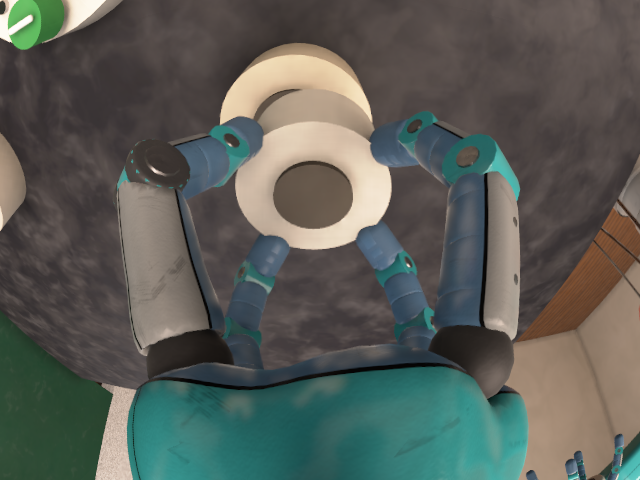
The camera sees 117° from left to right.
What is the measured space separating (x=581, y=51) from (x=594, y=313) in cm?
301.1

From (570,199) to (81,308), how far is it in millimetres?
739

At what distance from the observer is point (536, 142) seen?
9.14 inches

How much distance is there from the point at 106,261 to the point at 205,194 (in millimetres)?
196

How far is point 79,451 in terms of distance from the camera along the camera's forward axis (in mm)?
644

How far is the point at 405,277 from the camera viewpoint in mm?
124

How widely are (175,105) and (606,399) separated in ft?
10.873

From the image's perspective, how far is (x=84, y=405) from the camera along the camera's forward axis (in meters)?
0.740

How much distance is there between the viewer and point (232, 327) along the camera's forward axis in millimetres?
114

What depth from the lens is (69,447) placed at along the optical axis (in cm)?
60.7

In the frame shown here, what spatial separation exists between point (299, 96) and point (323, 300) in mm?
307

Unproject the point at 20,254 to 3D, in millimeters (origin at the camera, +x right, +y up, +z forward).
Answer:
(-471, -23, 334)

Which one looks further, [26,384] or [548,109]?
[26,384]

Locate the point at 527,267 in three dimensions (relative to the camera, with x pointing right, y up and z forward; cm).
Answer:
(27.9, -3.7, 35.8)

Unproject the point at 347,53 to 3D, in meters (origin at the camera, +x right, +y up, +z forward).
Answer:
(0.019, 0.129, 0.191)

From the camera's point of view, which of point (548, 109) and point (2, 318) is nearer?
point (548, 109)

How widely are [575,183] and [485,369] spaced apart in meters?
0.346

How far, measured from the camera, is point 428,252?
33.3 cm

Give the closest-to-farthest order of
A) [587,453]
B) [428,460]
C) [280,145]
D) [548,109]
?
[428,460] → [280,145] → [548,109] → [587,453]

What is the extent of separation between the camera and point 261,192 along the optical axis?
118 mm

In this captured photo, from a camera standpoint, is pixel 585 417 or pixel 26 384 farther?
pixel 585 417

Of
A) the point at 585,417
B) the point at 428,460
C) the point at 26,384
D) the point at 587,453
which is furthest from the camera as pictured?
the point at 585,417

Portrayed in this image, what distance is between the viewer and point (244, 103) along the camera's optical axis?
0.173m
